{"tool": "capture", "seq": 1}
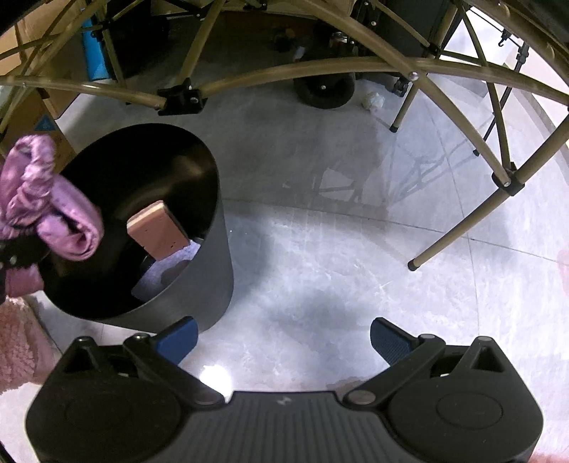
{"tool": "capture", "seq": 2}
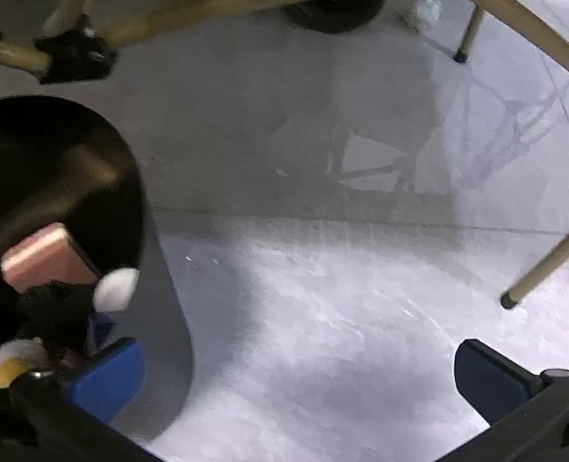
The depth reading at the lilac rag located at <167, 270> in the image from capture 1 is 429mm.
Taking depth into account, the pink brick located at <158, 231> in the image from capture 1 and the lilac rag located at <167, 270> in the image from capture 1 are 76mm apart.
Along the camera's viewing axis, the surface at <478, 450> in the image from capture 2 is 62mm out.
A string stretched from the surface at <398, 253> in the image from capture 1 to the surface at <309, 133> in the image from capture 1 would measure 369mm.
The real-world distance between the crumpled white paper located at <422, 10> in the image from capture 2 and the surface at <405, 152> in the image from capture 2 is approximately 292mm.
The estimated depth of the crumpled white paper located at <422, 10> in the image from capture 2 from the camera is 716mm.
